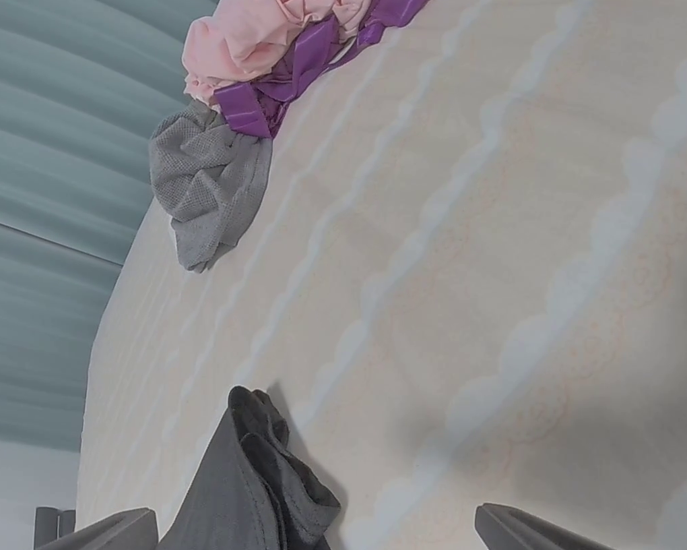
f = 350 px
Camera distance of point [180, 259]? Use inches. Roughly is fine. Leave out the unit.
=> 15
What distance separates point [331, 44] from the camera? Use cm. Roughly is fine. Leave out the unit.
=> 33
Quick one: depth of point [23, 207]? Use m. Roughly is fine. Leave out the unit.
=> 1.14
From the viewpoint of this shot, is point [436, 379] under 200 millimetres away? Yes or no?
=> yes
